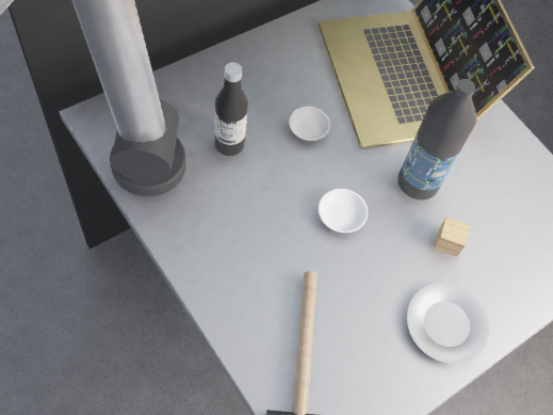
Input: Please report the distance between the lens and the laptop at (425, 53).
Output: about 1.60 m
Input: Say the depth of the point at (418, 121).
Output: about 1.50 m
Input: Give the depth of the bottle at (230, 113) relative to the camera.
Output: about 1.31 m
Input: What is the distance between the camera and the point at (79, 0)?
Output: about 0.98 m
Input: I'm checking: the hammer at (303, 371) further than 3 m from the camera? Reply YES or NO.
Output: NO
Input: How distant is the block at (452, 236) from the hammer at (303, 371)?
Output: about 0.38 m
